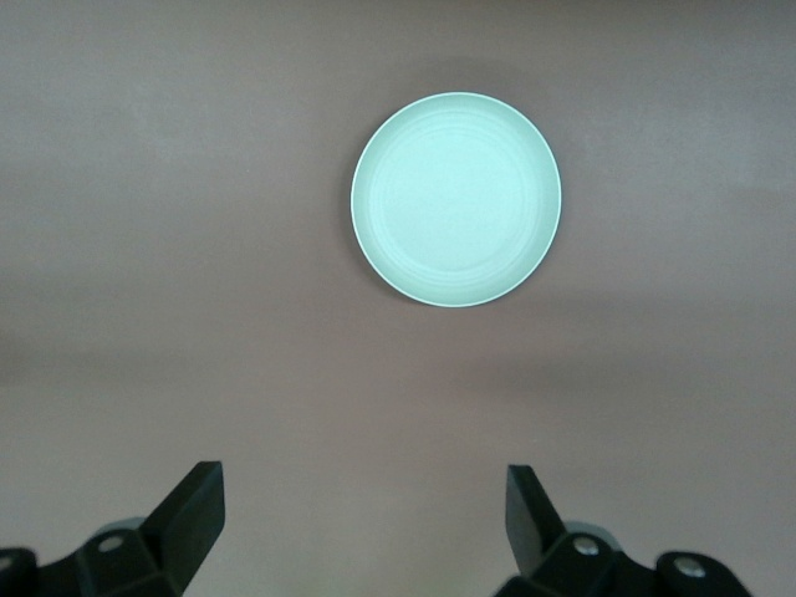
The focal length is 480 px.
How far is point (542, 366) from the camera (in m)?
0.578
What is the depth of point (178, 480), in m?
0.602
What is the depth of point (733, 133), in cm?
52.6
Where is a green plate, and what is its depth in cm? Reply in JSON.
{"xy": [457, 187], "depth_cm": 53.0}
